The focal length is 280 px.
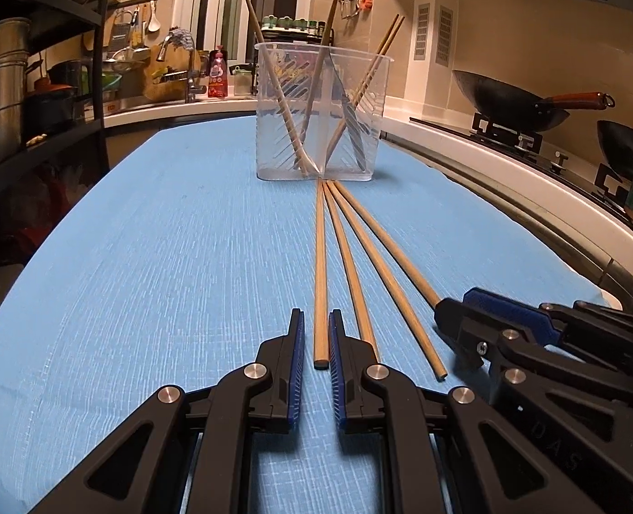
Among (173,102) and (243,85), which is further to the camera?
(243,85)

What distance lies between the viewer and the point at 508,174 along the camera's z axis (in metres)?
0.329

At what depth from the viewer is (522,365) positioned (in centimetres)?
6.5

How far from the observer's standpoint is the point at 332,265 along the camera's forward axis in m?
0.178

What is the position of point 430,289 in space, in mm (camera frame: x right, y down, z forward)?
(68, 20, 158)

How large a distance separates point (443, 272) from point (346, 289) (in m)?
0.075

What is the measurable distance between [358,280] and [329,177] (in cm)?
18.7

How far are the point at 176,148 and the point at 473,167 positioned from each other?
1.672ft

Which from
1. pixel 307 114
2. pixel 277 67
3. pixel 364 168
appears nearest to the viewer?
pixel 277 67

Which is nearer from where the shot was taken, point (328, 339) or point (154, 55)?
point (328, 339)

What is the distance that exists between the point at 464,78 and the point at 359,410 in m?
0.748

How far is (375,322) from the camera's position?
13.9cm

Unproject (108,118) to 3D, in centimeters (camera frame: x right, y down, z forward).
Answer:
(-71.7, -46.7, 67.3)

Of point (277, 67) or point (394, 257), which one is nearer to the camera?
point (394, 257)

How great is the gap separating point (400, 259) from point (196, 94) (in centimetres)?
141.6

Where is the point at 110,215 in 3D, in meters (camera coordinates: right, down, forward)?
(-0.196, -0.037, 0.212)

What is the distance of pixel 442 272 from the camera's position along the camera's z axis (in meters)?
0.181

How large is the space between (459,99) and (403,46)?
13.80 inches

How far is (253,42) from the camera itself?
1187 mm

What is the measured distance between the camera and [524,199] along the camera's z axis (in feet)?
1.035

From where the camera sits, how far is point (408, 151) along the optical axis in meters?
0.551

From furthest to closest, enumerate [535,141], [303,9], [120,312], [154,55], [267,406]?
[303,9] > [154,55] > [535,141] > [120,312] > [267,406]

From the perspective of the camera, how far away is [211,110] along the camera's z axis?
0.803 m
